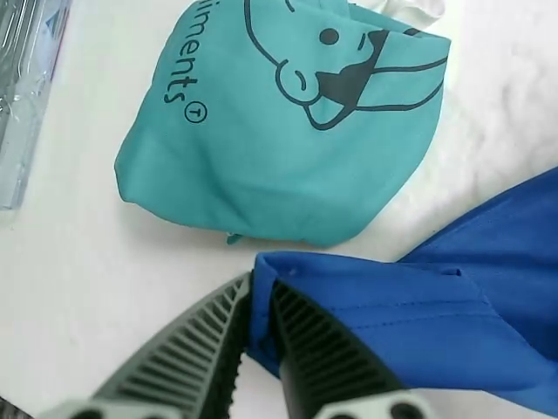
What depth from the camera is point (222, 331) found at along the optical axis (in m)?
0.102

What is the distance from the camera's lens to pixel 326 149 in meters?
0.212

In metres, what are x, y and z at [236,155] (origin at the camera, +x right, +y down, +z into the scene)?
(-0.023, -0.029, 0.209)

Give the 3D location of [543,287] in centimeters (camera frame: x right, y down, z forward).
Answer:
(11.9, 3.5, 17.8)

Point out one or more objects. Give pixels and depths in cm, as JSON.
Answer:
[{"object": "crumpled teal shirt", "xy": [279, 131], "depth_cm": 20.9}]

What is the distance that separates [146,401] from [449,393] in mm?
175

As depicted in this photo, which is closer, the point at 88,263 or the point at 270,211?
the point at 270,211

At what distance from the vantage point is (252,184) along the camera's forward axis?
213 millimetres

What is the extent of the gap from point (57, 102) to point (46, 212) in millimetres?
99

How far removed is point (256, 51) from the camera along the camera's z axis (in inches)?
8.32

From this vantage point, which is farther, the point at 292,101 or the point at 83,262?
the point at 83,262

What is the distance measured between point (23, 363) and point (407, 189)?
0.334 m

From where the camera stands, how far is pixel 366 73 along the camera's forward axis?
20.8 centimetres

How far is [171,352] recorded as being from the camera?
9.2 centimetres

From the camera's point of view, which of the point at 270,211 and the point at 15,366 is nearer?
the point at 270,211

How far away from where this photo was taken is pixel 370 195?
22.0 cm

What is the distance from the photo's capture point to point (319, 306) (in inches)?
4.44

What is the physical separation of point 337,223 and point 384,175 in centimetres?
3.7
